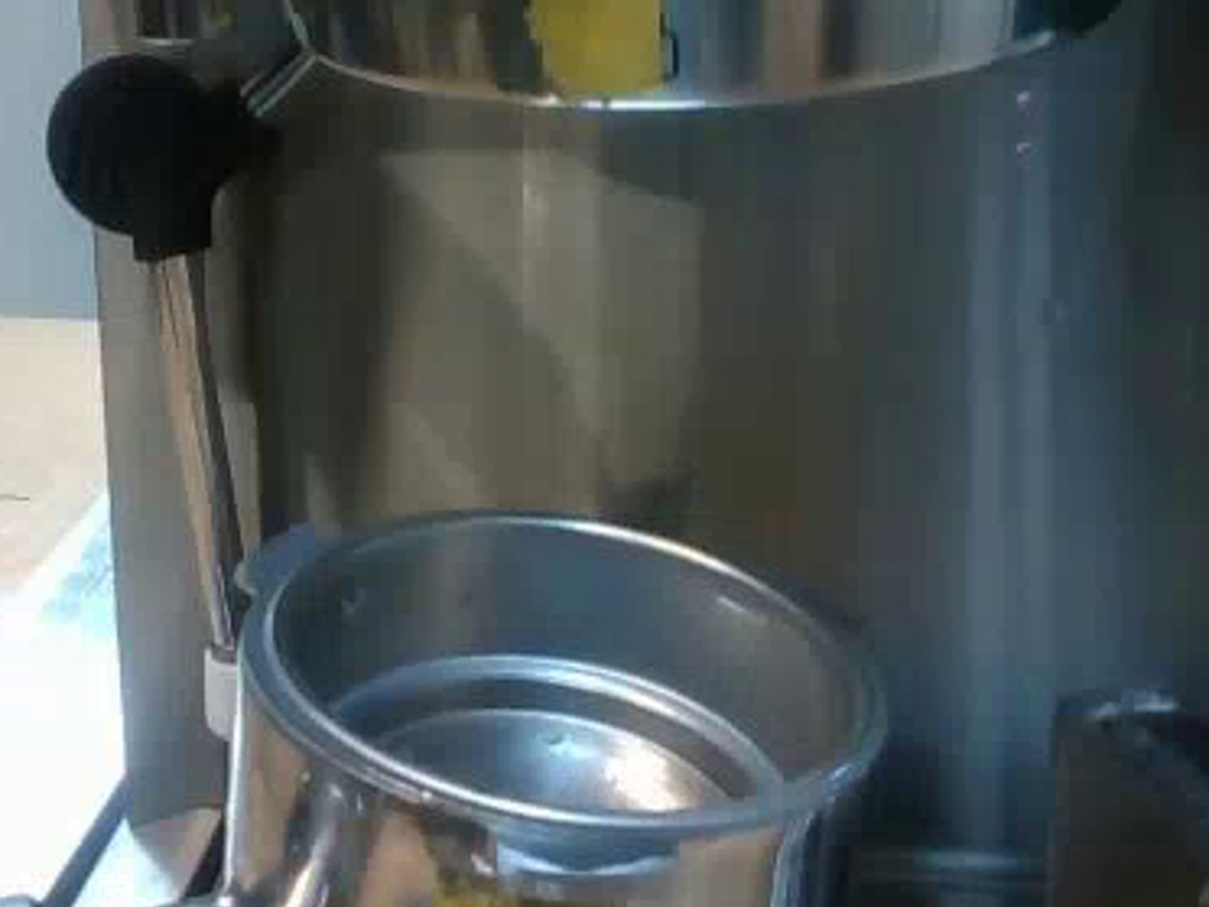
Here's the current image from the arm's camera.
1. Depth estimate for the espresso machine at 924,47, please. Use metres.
About 0.192m
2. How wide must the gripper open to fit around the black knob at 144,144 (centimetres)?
About 2.7cm
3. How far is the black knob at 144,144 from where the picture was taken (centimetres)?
About 29.3cm
